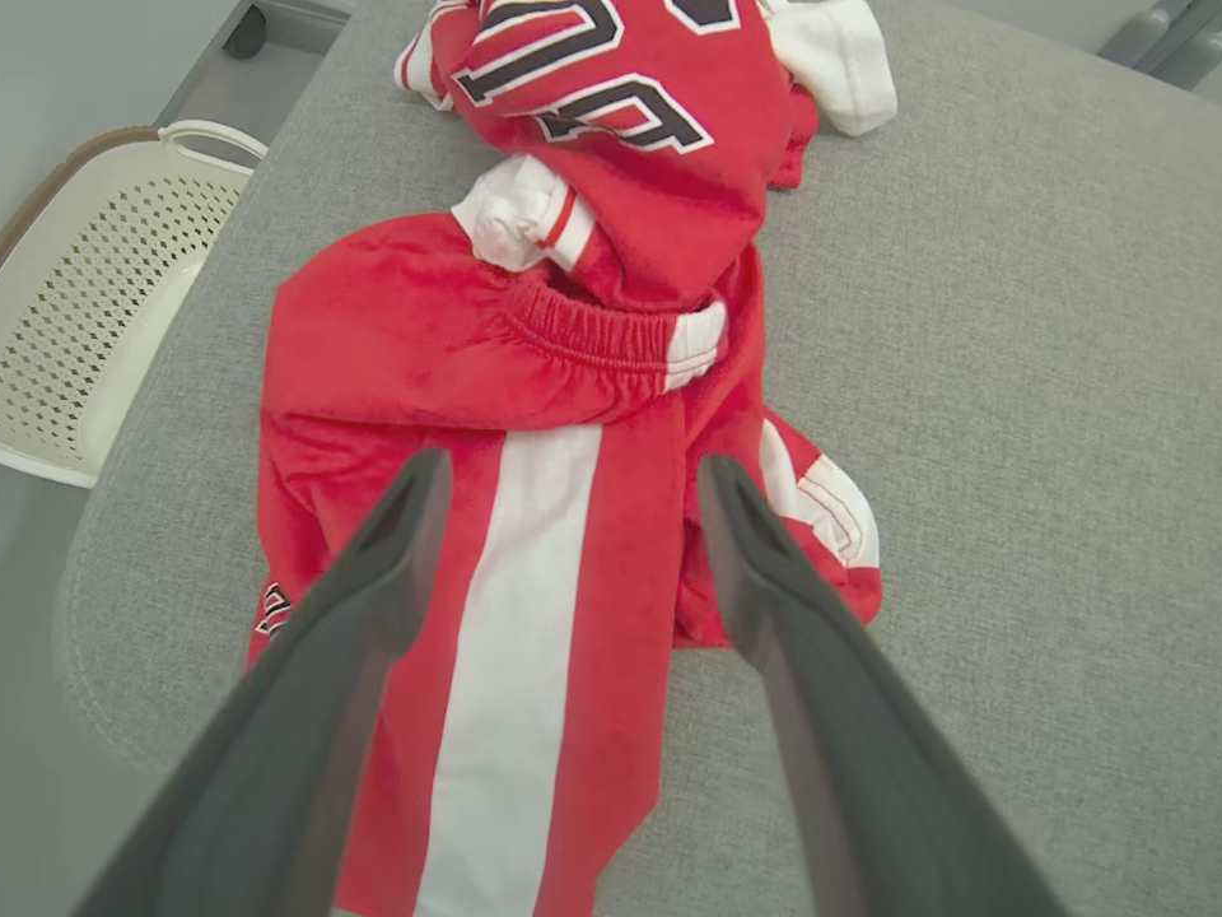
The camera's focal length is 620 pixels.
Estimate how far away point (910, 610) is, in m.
0.226
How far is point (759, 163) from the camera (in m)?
0.200
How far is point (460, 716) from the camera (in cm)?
16.9
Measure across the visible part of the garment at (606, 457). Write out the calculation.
True size ≈ 20.4 cm
Opposite edges: (260, 447), (836, 465)
Size in the image = √((836 - 260)² + (465 - 447)²) = 576 px
